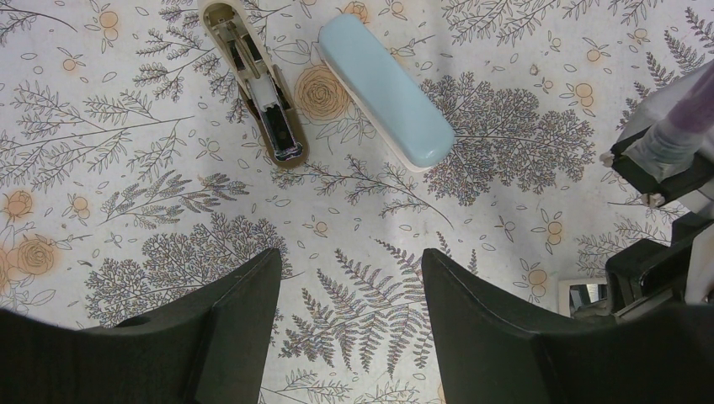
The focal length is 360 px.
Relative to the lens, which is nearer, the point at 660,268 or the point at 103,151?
the point at 660,268

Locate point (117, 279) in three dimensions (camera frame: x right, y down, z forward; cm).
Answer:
(-17.6, 5.4, 26.1)

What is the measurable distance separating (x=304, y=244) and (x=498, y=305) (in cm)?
18.6

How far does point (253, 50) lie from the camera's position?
0.216 metres

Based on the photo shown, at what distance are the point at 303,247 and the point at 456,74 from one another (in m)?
0.160

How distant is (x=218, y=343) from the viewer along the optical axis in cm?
8.1

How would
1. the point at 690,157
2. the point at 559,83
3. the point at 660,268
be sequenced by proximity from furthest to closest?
1. the point at 559,83
2. the point at 660,268
3. the point at 690,157

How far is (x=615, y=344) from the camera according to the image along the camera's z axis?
0.144ft

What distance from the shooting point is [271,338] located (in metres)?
0.261

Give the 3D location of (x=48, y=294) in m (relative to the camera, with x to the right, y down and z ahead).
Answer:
(-0.228, 0.065, 0.263)

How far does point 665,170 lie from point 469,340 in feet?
0.285

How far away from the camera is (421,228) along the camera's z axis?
0.833 ft

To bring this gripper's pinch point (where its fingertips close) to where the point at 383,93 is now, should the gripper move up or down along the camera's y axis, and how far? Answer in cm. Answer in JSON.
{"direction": "up", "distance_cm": 8.1}

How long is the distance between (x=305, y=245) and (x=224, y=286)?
15.8cm

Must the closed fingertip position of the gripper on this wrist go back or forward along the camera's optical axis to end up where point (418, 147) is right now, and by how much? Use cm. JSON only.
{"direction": "forward", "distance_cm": 4.7}

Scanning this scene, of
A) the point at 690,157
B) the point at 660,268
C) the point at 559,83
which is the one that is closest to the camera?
the point at 690,157

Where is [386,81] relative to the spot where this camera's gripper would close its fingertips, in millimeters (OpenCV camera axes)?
(17, -88, 51)

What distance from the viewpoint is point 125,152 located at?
0.837 ft

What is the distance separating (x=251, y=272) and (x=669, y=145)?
0.131 m

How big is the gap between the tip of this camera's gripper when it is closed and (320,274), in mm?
115

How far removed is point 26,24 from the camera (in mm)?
251

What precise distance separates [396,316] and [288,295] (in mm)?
79

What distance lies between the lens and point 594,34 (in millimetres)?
243

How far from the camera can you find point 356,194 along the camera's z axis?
0.831ft

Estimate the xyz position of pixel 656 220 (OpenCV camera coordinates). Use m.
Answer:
(0.208, 0.011, 0.250)

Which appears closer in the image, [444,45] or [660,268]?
[660,268]

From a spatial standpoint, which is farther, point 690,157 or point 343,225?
point 343,225
